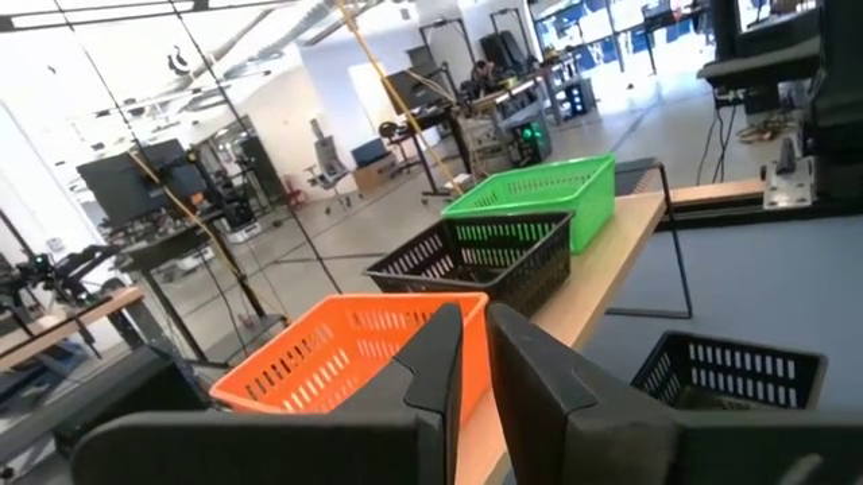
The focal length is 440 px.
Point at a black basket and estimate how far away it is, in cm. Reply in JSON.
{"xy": [499, 256], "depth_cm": 40.8}
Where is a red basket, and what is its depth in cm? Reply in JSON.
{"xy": [304, 372], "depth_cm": 32.0}
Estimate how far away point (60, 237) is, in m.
3.677
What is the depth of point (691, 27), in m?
4.250
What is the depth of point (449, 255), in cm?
44.5
